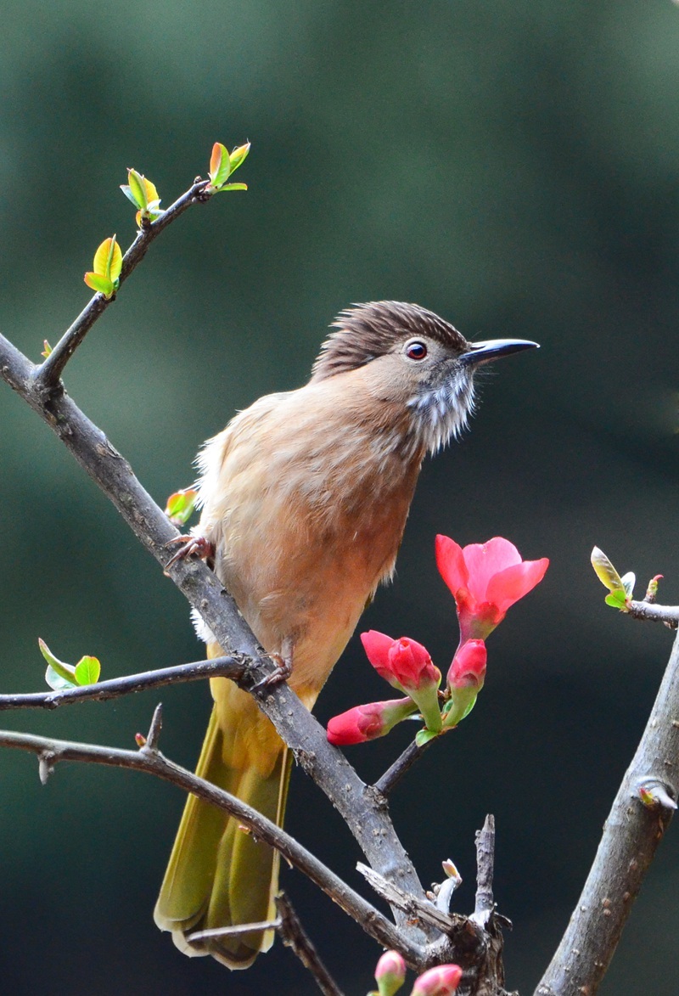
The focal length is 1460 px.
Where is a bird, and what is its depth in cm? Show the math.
Pixel: (304, 570)
Edge pixels: (184, 948), (393, 301)
Span in pixels = sqrt((393 - 184)^2 + (948 - 301)^2) = 680 px
Actual span: about 21.8 cm
Depth = focal length * actual span / span in pixels = 1460 * 21.8 / 680 = 46.8 cm
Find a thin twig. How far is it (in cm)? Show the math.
Pixel: (101, 301)
Edge pixels: (36, 386), (199, 179)
Span in pixels = sqrt((199 - 36)^2 + (386 - 179)^2) = 263 px
Actual span: about 6.6 cm
Depth = focal length * actual span / span in pixels = 1460 * 6.6 / 263 = 36.6 cm
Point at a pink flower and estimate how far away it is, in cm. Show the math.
Pixel: (485, 581)
Edge pixels: (451, 591), (548, 563)
Span in pixels = sqrt((548 - 451)^2 + (591 - 563)^2) = 101 px
Actual span: about 2.6 cm
Depth = focal length * actual span / span in pixels = 1460 * 2.6 / 101 = 37.6 cm
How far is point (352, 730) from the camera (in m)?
0.383
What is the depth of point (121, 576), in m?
0.609
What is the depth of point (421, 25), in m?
0.613
